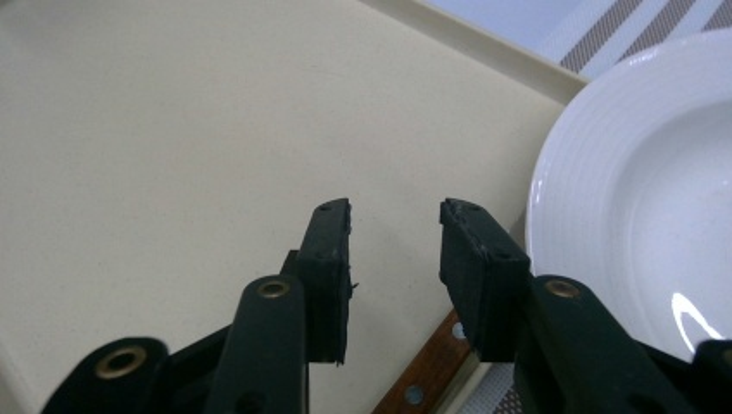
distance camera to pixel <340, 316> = 7.7 centimeters
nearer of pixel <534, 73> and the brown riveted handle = The brown riveted handle
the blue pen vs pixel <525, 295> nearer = No blue pen visible
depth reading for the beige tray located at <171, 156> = 19.0 centimeters
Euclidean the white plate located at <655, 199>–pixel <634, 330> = 6.3 centimeters
